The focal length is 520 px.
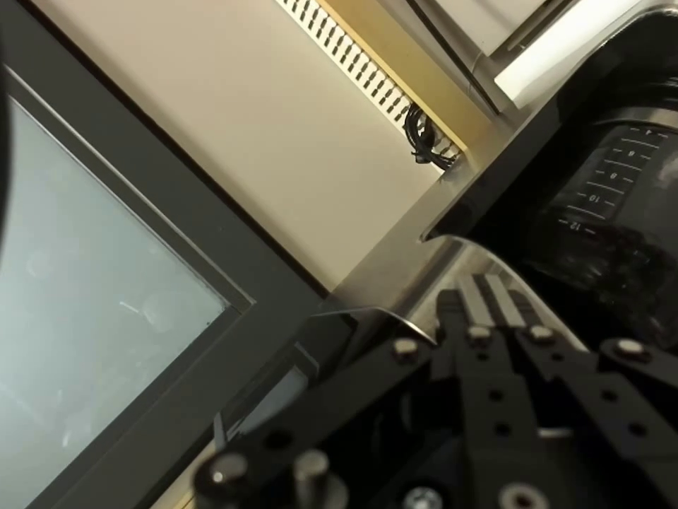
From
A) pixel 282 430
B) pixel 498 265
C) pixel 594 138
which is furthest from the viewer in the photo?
pixel 594 138

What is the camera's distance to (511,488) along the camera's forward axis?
2.78 inches

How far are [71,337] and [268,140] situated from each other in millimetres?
310

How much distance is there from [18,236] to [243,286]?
9.64 inches

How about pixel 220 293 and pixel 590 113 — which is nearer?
pixel 590 113

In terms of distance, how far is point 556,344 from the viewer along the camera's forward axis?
121 mm

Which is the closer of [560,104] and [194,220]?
[560,104]

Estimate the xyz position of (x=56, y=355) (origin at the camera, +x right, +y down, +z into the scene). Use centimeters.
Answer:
(-30.7, 11.0, 59.8)

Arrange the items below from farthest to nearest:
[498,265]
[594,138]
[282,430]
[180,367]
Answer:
[180,367] > [594,138] > [498,265] > [282,430]

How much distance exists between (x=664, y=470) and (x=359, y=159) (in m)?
0.585

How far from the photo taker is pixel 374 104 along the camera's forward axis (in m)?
0.641

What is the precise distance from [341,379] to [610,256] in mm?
211

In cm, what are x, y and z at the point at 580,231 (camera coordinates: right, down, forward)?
(13.2, -1.3, 27.2)

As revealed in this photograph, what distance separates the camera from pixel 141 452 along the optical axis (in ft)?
1.797

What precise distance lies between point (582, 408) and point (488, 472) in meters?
0.029

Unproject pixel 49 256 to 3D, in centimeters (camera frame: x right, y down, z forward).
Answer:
(-31.6, 0.3, 60.1)

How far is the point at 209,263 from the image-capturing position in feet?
1.973

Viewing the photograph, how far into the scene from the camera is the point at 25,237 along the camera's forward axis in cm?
59.8

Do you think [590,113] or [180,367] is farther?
[180,367]

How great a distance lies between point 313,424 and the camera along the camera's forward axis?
96 millimetres

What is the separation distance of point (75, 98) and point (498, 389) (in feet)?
2.037

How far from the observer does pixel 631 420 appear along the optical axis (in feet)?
0.284

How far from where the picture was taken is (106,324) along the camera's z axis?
0.604 metres
